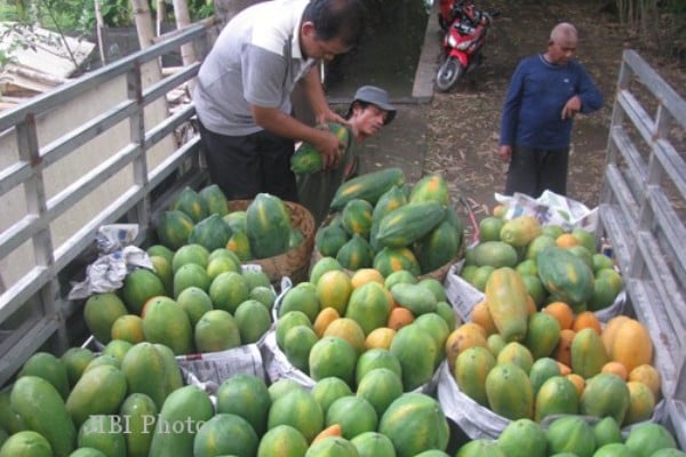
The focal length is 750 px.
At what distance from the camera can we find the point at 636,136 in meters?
7.29

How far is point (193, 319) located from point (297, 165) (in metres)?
1.28

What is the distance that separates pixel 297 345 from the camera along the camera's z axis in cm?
237

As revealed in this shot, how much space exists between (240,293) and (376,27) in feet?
33.4

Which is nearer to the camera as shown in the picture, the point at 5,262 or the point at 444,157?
the point at 5,262

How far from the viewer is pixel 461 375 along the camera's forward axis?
2281 millimetres

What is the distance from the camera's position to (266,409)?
6.88ft

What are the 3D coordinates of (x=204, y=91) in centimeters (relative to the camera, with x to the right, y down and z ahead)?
(-69, -68, 371)

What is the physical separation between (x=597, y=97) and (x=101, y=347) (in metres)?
3.37

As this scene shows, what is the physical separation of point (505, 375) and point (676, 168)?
0.96 m

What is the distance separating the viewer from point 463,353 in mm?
2295

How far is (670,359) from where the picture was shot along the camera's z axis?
2371 millimetres

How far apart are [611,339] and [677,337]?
20 centimetres

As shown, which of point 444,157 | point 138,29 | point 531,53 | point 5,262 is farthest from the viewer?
point 531,53

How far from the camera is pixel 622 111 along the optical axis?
3688 millimetres

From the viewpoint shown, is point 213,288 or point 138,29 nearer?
point 213,288

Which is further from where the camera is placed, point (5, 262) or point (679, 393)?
point (5, 262)

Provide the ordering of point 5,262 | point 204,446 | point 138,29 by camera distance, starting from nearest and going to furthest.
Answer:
point 204,446 → point 5,262 → point 138,29

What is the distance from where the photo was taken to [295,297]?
8.55 ft

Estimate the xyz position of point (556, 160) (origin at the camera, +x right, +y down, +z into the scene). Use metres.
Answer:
(1.36, -0.43, 4.77)

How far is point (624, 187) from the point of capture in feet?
10.9

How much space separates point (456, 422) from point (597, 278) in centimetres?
98

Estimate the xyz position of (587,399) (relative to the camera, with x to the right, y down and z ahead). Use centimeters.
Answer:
(71, 49, 216)
